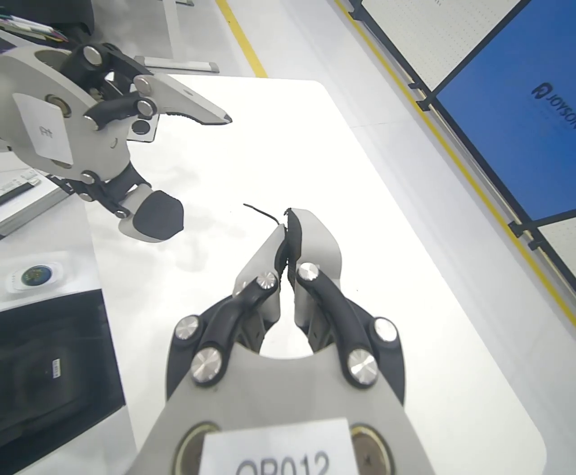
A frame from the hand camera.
Can you see the white table?
Answer:
yes
How far from the camera would you say the point at (152, 208) is?
Answer:
approximately 18.4 centimeters
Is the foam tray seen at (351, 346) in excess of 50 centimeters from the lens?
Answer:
not found
